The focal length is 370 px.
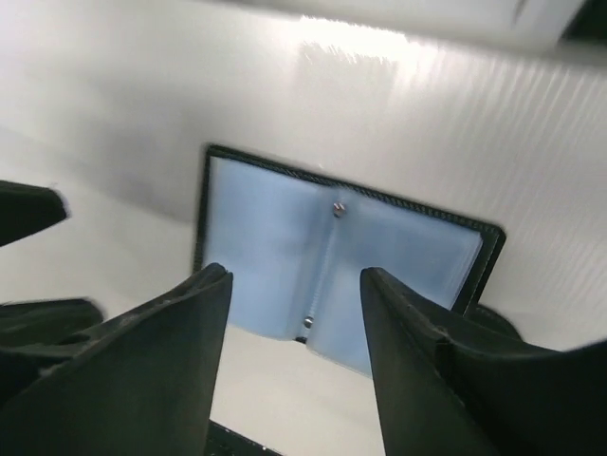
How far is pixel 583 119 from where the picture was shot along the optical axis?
0.504 ft

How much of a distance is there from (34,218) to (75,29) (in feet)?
0.39

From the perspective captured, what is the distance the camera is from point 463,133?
16.9 cm

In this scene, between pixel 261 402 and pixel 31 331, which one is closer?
pixel 31 331

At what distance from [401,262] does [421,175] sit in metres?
0.04

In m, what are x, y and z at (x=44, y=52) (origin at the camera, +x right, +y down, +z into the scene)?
(-0.159, -0.106, 0.227)

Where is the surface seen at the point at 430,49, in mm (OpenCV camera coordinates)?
(57, -77, 163)

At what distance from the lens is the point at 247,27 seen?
0.607 ft

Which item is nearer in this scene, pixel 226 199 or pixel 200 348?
pixel 200 348

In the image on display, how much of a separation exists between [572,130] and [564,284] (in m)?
0.07

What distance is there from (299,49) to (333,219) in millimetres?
86

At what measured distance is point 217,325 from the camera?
12.7 cm

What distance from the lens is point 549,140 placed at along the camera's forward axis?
0.524 feet

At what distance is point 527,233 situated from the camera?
0.17 meters

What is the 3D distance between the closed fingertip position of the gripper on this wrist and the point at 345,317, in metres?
0.07

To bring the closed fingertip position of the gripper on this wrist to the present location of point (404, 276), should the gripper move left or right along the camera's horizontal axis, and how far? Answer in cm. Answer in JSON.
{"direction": "right", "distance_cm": 5.6}

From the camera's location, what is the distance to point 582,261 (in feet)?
0.56

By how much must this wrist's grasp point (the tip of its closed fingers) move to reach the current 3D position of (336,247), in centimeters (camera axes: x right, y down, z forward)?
(2.1, -0.7, 5.1)

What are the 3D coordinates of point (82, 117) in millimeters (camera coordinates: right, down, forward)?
(-138, -68, 233)

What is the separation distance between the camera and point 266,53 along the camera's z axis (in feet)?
0.61

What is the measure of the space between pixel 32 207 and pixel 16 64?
13.0 centimetres

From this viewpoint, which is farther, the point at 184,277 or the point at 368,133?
the point at 184,277

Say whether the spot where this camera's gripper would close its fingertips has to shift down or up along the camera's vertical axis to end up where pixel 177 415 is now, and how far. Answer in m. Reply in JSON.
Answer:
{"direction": "down", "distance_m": 0.026}

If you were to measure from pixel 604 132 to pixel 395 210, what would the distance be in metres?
0.09

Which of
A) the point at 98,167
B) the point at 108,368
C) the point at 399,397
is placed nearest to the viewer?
the point at 108,368

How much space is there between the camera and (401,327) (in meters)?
0.09

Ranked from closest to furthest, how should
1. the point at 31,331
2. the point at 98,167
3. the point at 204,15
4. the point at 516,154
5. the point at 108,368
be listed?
the point at 108,368, the point at 31,331, the point at 516,154, the point at 204,15, the point at 98,167
